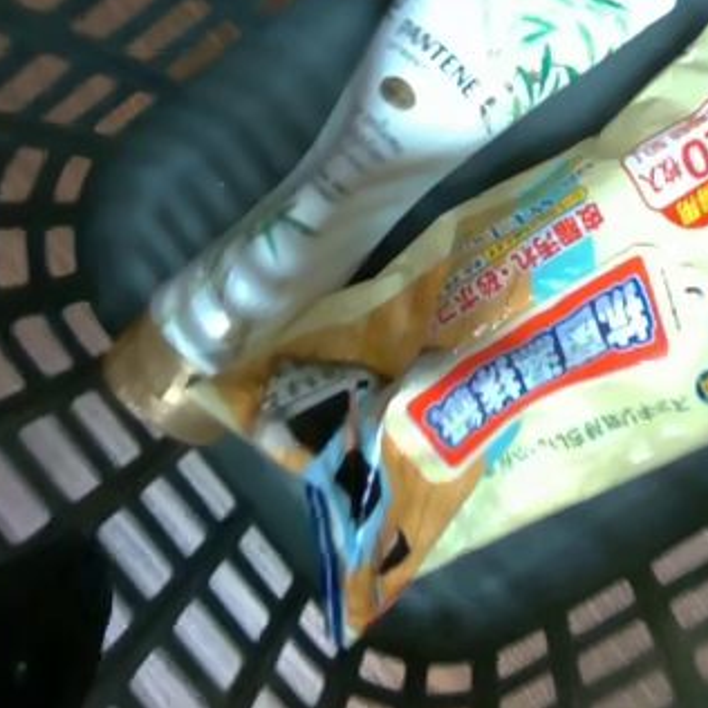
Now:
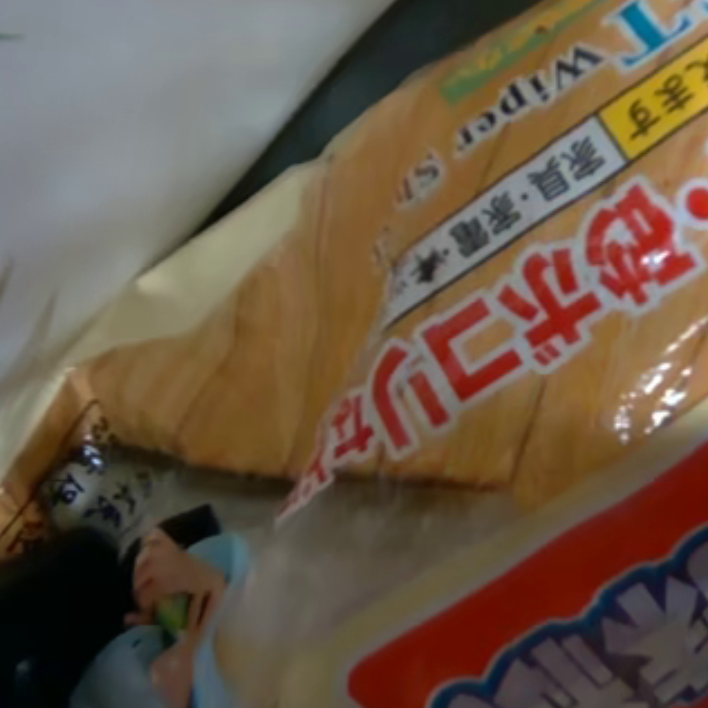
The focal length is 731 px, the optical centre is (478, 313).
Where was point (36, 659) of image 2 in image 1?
on the gripper
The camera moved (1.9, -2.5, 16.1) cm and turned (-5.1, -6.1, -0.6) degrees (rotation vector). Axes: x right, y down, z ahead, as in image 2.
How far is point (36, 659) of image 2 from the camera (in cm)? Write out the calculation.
Match in image 1: it moves with the camera, so can't triangulate
Estimated depth ~ 7.4 cm
